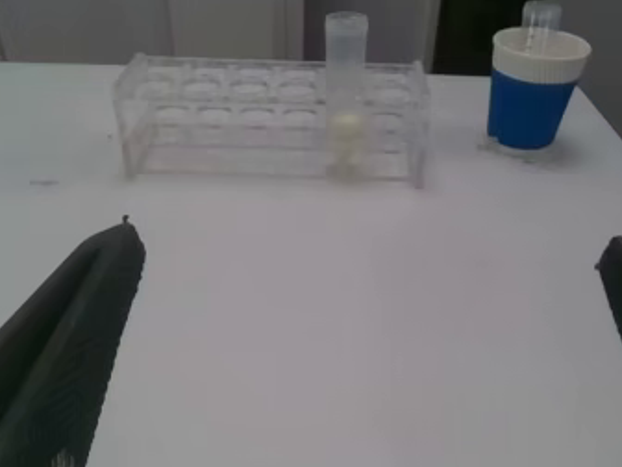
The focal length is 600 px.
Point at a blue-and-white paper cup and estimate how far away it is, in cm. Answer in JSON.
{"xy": [534, 78], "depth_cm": 47.7}
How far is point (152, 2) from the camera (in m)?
1.31
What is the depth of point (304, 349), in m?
0.34
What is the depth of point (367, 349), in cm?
34.5
